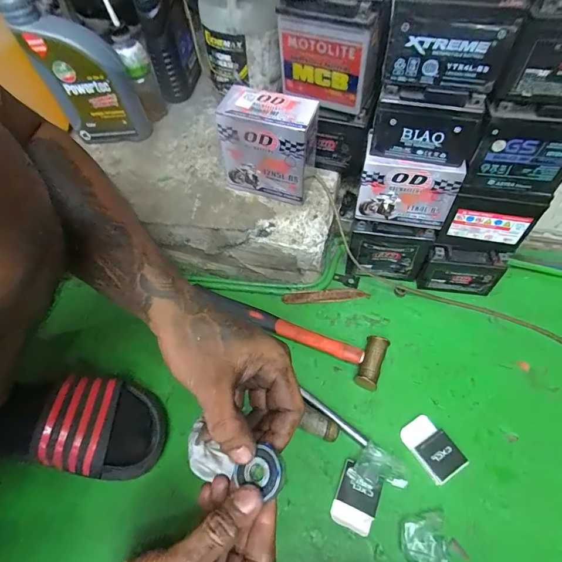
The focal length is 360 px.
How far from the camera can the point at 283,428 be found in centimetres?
25.6

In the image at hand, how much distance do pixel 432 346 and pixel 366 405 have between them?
0.453ft

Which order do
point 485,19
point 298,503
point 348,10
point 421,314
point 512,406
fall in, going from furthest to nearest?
point 421,314
point 512,406
point 298,503
point 348,10
point 485,19

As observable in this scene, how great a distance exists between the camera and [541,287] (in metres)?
0.576

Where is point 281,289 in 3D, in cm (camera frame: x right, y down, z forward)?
(0.1, 1.4, 59.1)

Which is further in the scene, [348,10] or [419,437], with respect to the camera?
[419,437]

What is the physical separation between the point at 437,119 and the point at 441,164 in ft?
0.181

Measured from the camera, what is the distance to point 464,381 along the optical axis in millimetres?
508

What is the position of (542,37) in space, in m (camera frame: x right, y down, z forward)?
(0.228, -0.212, 0.315)

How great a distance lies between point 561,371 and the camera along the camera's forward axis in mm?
510

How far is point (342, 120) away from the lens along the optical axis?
1.636 ft

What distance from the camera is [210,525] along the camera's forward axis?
0.213 meters

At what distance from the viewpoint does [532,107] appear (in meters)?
0.364

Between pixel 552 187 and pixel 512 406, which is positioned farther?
pixel 512 406

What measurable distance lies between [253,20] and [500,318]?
0.593 m

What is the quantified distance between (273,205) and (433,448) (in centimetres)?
39.3

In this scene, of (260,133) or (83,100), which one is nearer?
(260,133)

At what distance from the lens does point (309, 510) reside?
0.426 m

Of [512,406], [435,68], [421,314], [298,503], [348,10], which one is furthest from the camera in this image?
[421,314]

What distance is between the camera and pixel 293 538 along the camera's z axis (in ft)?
1.342

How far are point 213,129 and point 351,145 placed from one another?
285 millimetres

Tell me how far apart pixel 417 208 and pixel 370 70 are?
179 millimetres

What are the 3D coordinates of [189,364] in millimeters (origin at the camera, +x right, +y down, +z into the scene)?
(-61, 56, 241)
